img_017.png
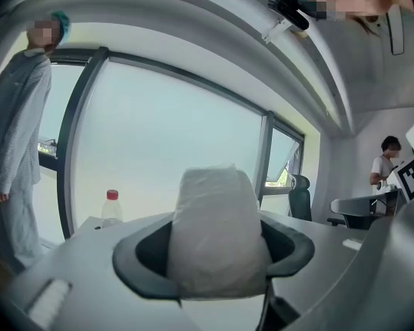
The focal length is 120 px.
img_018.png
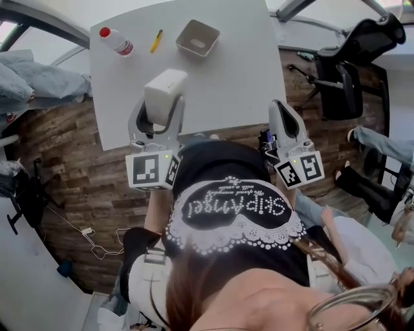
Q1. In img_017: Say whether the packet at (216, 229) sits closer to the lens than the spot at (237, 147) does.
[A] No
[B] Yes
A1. B

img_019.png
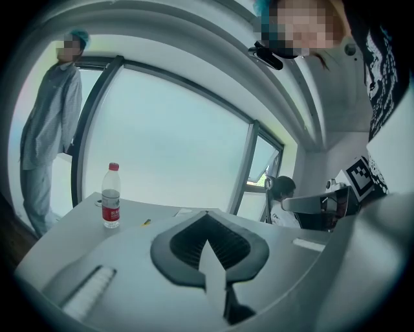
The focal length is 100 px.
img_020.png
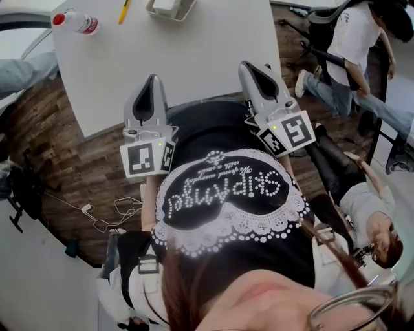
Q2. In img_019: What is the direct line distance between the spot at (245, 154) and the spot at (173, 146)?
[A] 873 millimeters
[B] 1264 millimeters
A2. A

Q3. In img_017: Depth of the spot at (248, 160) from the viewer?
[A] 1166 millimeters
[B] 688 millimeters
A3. A

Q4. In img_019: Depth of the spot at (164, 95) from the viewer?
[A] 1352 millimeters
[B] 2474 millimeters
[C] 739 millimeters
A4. C

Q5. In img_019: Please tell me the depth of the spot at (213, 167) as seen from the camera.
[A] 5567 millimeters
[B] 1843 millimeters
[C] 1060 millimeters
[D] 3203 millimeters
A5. C

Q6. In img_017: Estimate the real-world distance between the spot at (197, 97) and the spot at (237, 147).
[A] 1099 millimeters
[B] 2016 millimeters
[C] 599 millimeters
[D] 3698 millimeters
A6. C

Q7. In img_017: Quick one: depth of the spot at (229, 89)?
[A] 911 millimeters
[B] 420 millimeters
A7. A

